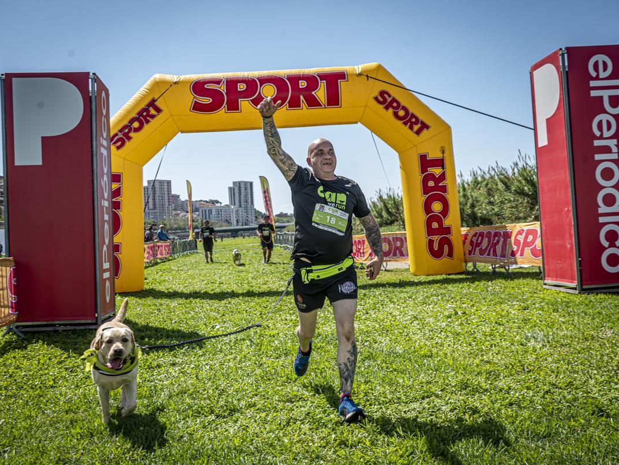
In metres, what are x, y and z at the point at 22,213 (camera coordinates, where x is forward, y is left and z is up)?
(7.20, 4.55, 0.30)

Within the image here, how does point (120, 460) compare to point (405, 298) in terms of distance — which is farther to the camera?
point (405, 298)

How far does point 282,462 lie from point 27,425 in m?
2.23

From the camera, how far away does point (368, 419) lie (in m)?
3.58

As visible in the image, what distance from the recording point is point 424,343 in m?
5.85

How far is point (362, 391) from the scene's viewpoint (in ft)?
13.7

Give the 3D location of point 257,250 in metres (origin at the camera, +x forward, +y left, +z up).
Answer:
(35.52, 4.01, -1.40)

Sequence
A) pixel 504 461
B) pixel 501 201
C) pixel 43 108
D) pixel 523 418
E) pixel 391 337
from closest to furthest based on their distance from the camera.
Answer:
pixel 504 461, pixel 523 418, pixel 391 337, pixel 43 108, pixel 501 201

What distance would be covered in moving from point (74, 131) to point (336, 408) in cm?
626

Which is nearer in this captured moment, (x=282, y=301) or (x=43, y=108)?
(x=43, y=108)

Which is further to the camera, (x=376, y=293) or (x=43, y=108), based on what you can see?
(x=376, y=293)

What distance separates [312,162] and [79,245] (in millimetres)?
4888

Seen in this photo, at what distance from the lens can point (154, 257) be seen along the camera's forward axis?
79.3 ft

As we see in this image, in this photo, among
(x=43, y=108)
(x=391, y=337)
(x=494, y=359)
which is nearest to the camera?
(x=494, y=359)

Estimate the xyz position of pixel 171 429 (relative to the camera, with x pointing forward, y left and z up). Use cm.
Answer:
(357, 108, -154)

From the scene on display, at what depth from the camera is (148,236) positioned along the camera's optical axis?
26927 millimetres

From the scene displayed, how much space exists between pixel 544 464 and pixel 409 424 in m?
0.96

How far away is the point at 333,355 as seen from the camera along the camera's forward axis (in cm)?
544

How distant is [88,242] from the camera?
7357 mm

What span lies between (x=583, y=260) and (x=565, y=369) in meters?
4.73

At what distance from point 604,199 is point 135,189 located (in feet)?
34.3

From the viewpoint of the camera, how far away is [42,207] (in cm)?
726

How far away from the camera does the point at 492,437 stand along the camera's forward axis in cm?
321
